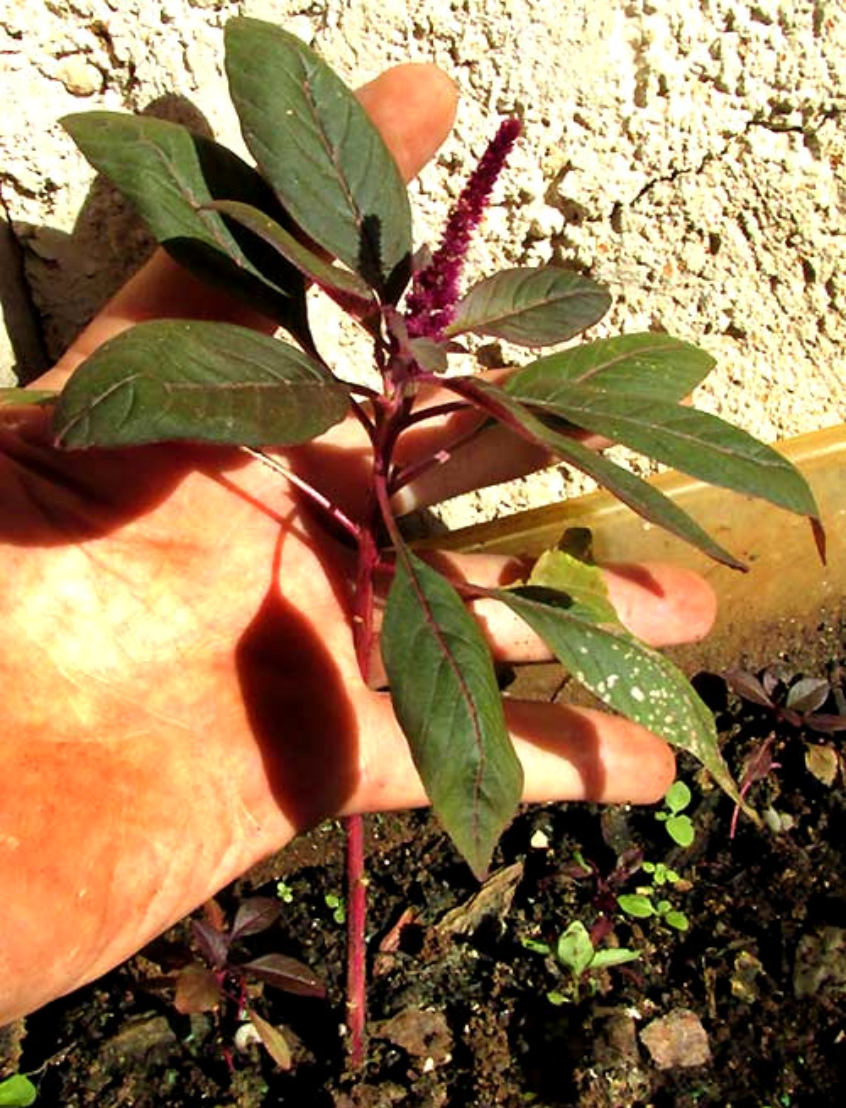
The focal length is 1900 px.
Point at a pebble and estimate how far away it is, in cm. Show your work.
Position in the image: (677, 1041)
Endpoints: (642, 1032), (709, 1047)
Size in the image = √((709 − 642)² + (1047 − 1032)²) = 69 px
Physical size ≈ 1.4 cm
Distance = focal length × physical size / size in the image = 1900 × 1.4 / 69 = 38.6 cm
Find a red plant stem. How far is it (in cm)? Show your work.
Position in the image: (364, 652)
Endpoints: (354, 1068), (400, 388)
Size in the image = √((400 − 354)² + (1068 − 388)²) = 682 px
Physical size ≈ 12.4 cm
Distance = focal length × physical size / size in the image = 1900 × 12.4 / 682 = 34.5 cm
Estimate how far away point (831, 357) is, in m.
0.45
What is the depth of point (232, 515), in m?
0.37
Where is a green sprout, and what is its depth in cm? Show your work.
Position in the image: (579, 958)
Endpoints: (528, 949), (638, 954)
Size in the image = √((638 − 528)² + (954 − 949)²) = 110 px
Physical size ≈ 2.3 cm
Distance = focal length × physical size / size in the image = 1900 × 2.3 / 110 = 39.7 cm
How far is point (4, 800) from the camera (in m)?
0.32
